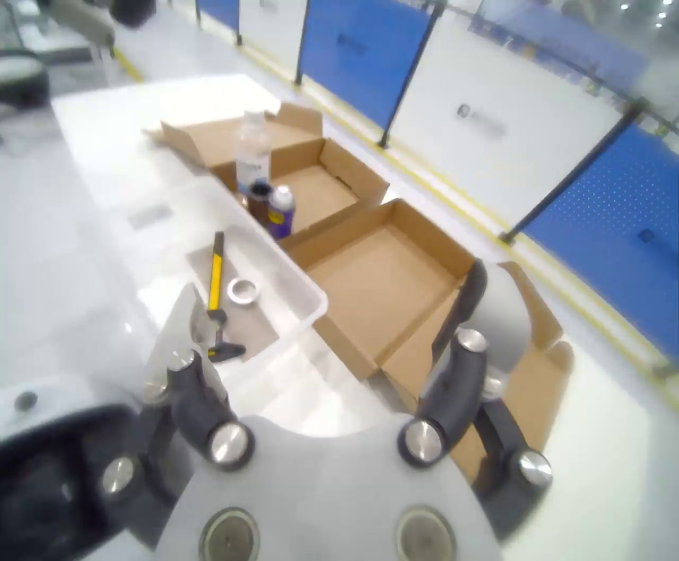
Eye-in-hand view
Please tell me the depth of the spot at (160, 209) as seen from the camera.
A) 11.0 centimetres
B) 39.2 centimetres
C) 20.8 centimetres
B
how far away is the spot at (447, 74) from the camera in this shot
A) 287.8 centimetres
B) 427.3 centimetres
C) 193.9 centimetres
C
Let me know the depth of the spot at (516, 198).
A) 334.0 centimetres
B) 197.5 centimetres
B
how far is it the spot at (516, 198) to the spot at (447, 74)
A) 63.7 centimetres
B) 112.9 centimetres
B
